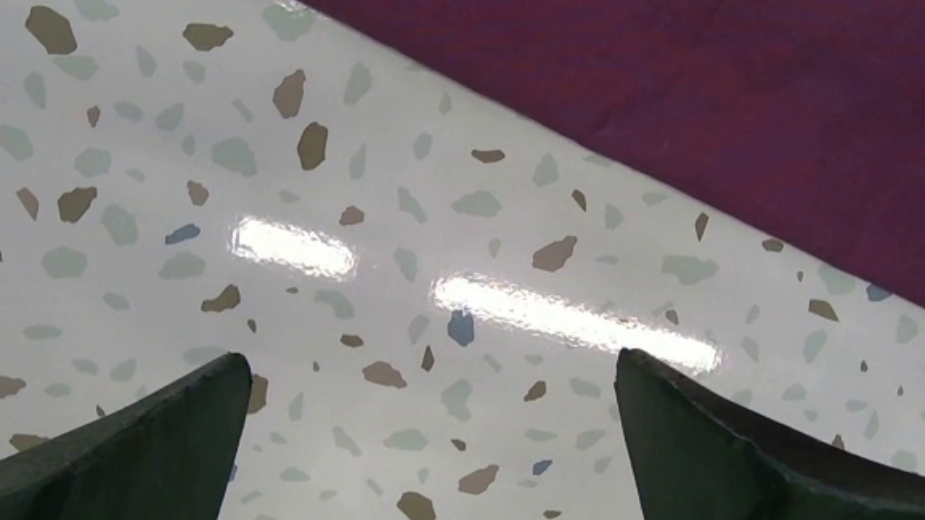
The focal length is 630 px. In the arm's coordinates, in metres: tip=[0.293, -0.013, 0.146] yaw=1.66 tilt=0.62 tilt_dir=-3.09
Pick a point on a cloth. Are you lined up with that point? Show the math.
Cloth: at (749, 32)
Spot straight below the gripper: (436, 243)
Offset right in the image ~ 0.130 m
Offset up in the image ~ 0.091 m
Image right, in the arm's axes = (cos(yaw), sin(yaw)) = (cos(1.66), sin(1.66)) = (-0.089, 0.996)
Image up, in the arm's axes = (-sin(yaw), cos(yaw)) = (-0.996, -0.089)
Move = offset right * image right + offset up * image up = 0.130 * (-0.089, 0.996) + 0.091 * (-0.996, -0.089) = (-0.102, 0.121) m
Goal = tip + move = (0.293, -0.013) + (-0.102, 0.121) = (0.191, 0.108) m
Length of the move = sqrt((-0.102)**2 + 0.121**2) = 0.158 m
Lined up (within 0.02 m)? 0.158 >= 0.02, so no
